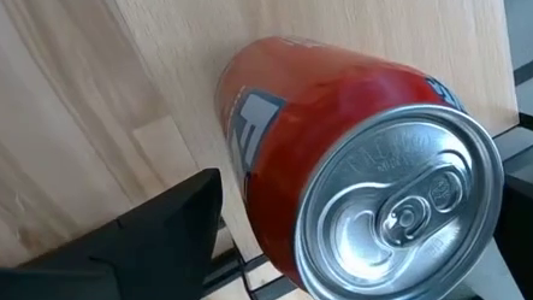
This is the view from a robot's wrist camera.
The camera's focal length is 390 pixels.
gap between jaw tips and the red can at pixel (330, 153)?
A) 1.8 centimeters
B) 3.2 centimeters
B
